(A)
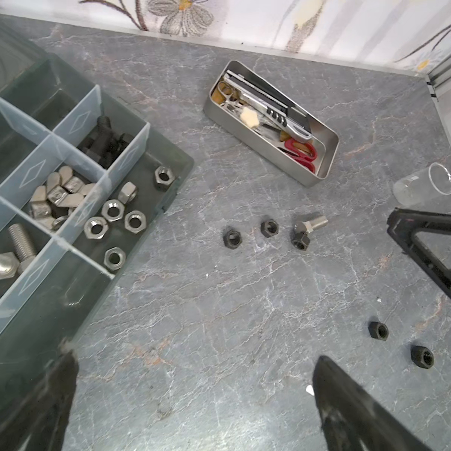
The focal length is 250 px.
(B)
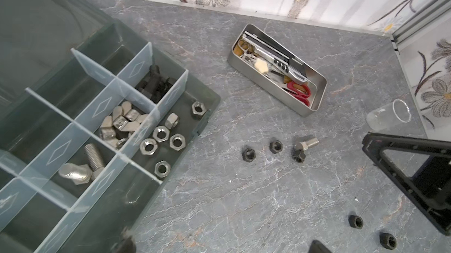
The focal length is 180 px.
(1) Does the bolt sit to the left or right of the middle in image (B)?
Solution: Right
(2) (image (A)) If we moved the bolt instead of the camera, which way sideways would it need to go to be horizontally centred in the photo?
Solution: Left
